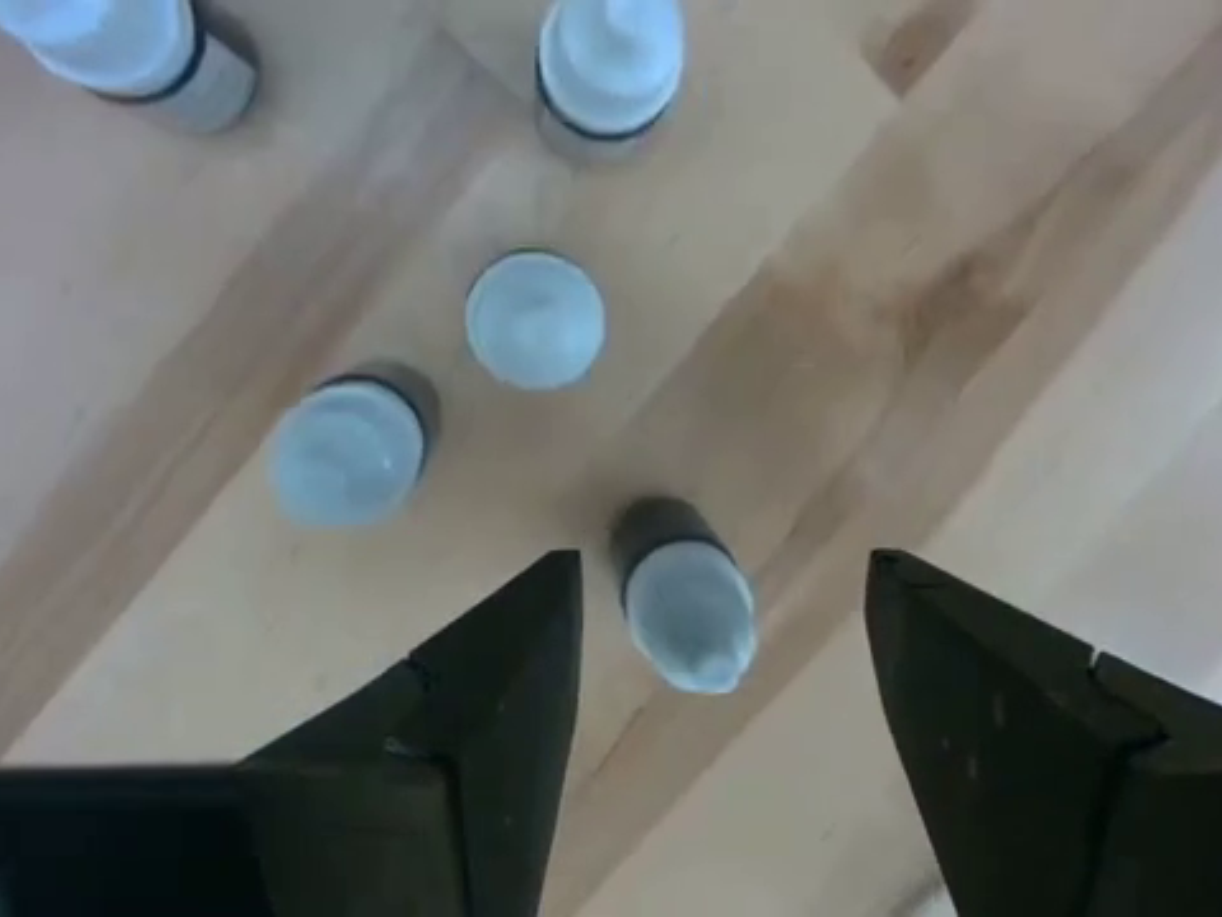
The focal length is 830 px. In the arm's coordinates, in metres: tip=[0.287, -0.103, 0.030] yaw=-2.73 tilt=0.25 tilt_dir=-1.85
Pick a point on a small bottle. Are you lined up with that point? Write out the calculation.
Small bottle: pixel (138, 49)
Where the gripper would land: (729, 582)
Offset right in the image ~ -0.069 m
Offset up in the image ~ 0.066 m
Image right, in the arm's axes = (cos(yaw), sin(yaw)) = (cos(-2.73), sin(-2.73)) = (-0.916, -0.400)
Image up, in the arm's axes = (-sin(yaw), cos(yaw)) = (0.400, -0.916)
Move = offset right * image right + offset up * image up = -0.069 * (-0.916, -0.400) + 0.066 * (0.400, -0.916) = (0.090, -0.033) m
Target = tip + move = (0.287, -0.103) + (0.090, -0.033) = (0.377, -0.136) m
Distance to move = sqrt(0.090**2 + (-0.033)**2) = 0.096 m
Lined up (within 0.02 m)? 0.096 >= 0.02, so no
